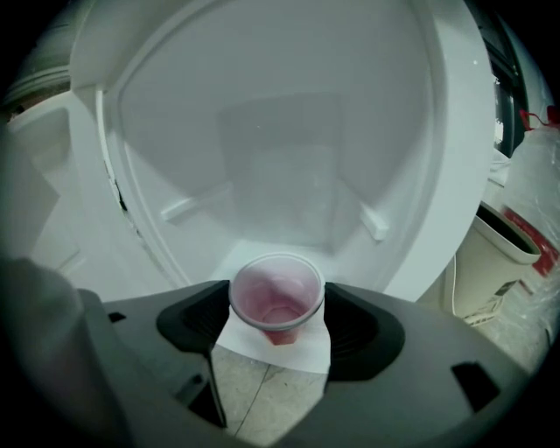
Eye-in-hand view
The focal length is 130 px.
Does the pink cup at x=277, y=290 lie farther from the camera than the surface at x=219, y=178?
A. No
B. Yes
A.
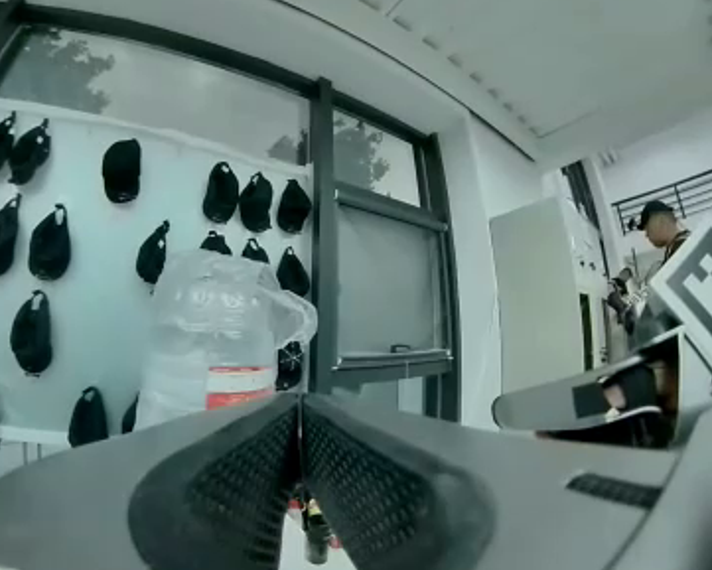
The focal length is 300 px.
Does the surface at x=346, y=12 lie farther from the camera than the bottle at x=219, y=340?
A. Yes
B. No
A.
